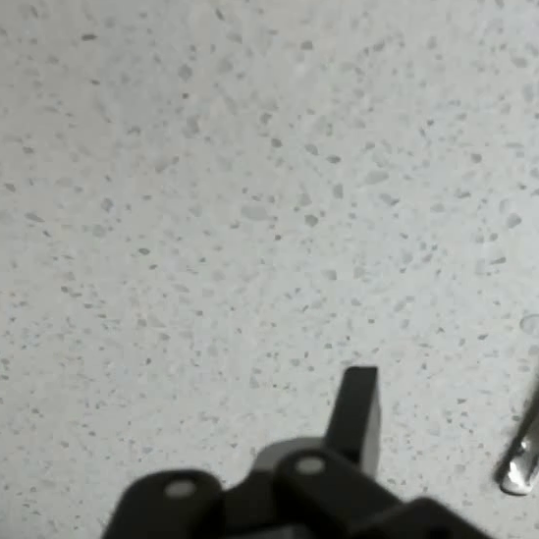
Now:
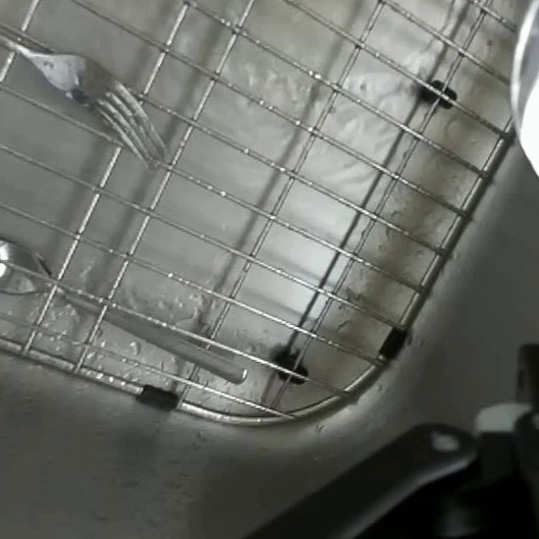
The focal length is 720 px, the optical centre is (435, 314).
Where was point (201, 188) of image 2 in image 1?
out of view
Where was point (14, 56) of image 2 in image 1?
out of view
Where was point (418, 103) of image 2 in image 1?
out of view
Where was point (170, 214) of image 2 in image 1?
out of view
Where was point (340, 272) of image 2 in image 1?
out of view
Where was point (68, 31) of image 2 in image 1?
out of view
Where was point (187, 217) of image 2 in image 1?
out of view
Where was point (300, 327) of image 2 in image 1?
out of view
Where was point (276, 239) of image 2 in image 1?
out of view
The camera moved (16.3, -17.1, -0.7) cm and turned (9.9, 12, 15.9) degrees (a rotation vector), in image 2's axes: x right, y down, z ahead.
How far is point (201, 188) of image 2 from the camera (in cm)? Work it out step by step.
Same point in image 1: out of view, so can't triangulate
Depth by eye ≈ 41.0 cm
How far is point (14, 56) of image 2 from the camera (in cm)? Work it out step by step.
Same point in image 1: out of view, so can't triangulate
Depth by eye ≈ 36.0 cm
